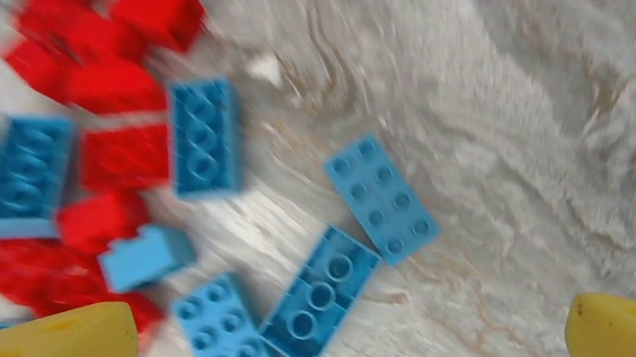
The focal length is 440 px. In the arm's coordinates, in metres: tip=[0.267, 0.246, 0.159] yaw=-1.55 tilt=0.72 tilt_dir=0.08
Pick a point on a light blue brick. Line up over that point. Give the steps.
Light blue brick: at (138, 261)
Where the gripper would land: (363, 294)
Error right in the picture ≈ -0.108 m
Error up in the picture ≈ 0.016 m
Picture right, in the arm's axes = (cos(yaw), sin(yaw)) = (cos(-1.55), sin(-1.55)) = (0.021, -1.000)
Picture up, in the arm's axes = (-sin(yaw), cos(yaw)) = (1.000, 0.021)
Move = error right × picture right + error up × picture up = -0.108 × (0.021, -1.000) + 0.016 × (1.000, 0.021) = (0.014, 0.108) m
Goal = tip + move = (0.267, 0.246) + (0.014, 0.108) = (0.281, 0.354) m
Length of the move = √(0.014² + 0.108²) = 0.109 m
Lined up already (within 0.02 m)? 0.109 ≥ 0.02, so no
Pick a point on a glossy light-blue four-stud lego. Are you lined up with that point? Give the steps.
Glossy light-blue four-stud lego: at (306, 320)
Where the gripper would land: (363, 294)
Error right in the picture ≈ -0.028 m
Error up in the picture ≈ -0.011 m
Picture right, in the arm's axes = (cos(yaw), sin(yaw)) = (cos(-1.55), sin(-1.55)) = (0.021, -1.000)
Picture up, in the arm's axes = (-sin(yaw), cos(yaw)) = (1.000, 0.021)
Move = error right × picture right + error up × picture up = -0.028 × (0.021, -1.000) + (-0.011) × (1.000, 0.021) = (-0.012, 0.028) m
Goal = tip + move = (0.267, 0.246) + (-0.012, 0.028) = (0.255, 0.274) m
Length of the move = √((-0.012)² + 0.028²) = 0.030 m
Lined up (within 0.02 m)? 0.030 ≥ 0.02, so no
